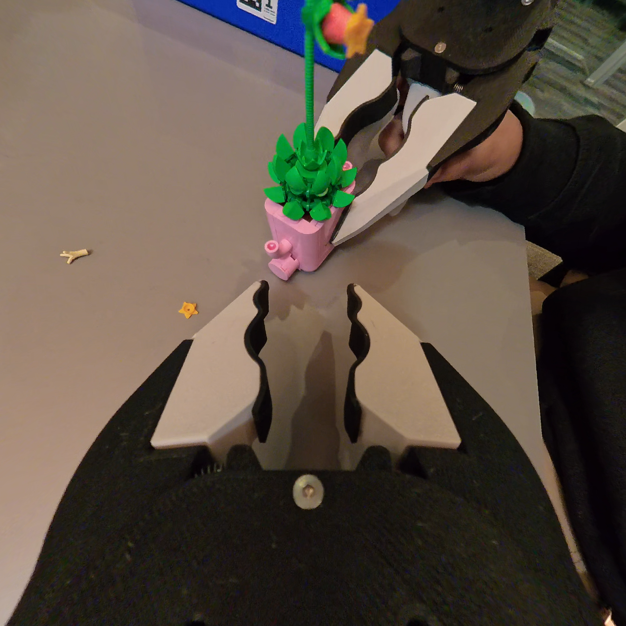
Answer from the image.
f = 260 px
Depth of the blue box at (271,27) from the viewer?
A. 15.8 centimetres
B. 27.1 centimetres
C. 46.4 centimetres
B. 27.1 centimetres
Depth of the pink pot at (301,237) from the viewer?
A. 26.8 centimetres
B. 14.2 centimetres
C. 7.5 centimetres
B. 14.2 centimetres
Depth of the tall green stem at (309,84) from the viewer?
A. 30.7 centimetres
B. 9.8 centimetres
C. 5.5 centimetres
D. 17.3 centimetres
B. 9.8 centimetres
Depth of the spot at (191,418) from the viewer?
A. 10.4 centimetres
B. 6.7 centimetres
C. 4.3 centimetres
B. 6.7 centimetres
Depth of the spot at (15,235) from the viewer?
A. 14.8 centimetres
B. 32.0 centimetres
A. 14.8 centimetres
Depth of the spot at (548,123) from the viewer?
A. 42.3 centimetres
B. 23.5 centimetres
B. 23.5 centimetres
